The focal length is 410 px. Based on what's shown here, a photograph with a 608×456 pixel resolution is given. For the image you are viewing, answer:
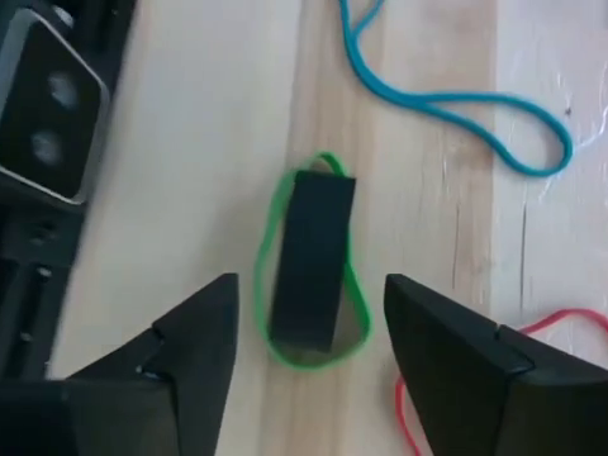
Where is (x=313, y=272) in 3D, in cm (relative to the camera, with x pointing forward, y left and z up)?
(11.9, -0.3, -1.3)

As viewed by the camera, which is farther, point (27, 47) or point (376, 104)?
point (376, 104)

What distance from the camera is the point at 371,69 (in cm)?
15.7

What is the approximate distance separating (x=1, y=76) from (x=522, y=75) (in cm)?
17.0

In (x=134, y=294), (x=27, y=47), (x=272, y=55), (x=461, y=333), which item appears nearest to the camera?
(x=461, y=333)

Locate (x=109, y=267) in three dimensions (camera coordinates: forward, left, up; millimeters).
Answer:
(136, 66, -13)

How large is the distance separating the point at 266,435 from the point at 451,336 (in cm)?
7.8

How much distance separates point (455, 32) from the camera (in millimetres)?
162

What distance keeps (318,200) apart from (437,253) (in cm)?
4.8

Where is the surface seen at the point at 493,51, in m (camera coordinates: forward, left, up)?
(0.162, -0.073, 0.068)

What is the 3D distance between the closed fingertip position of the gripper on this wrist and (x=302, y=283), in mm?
11

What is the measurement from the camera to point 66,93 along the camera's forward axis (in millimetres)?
116

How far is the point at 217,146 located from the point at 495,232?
10.2 centimetres

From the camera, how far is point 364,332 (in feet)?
0.447

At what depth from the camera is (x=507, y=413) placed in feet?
0.207

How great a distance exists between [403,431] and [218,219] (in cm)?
9.1

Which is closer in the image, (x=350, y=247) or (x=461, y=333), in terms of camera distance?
(x=461, y=333)

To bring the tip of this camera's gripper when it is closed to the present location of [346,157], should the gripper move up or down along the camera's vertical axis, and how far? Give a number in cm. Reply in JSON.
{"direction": "up", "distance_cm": 4.3}

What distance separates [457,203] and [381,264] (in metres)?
0.035

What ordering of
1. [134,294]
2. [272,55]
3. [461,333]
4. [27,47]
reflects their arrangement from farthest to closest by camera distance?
[272,55], [134,294], [27,47], [461,333]

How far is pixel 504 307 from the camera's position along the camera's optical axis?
0.463ft

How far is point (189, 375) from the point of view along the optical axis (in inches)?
2.42

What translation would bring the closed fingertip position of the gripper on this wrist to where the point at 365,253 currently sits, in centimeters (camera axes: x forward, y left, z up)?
(3.2, -1.6, 0.9)

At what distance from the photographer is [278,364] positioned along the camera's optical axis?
133 mm

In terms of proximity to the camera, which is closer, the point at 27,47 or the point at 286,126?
the point at 27,47

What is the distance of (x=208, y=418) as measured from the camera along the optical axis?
7.6 centimetres

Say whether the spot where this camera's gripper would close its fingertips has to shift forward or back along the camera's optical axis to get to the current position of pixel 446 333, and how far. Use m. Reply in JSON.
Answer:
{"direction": "back", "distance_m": 0.031}
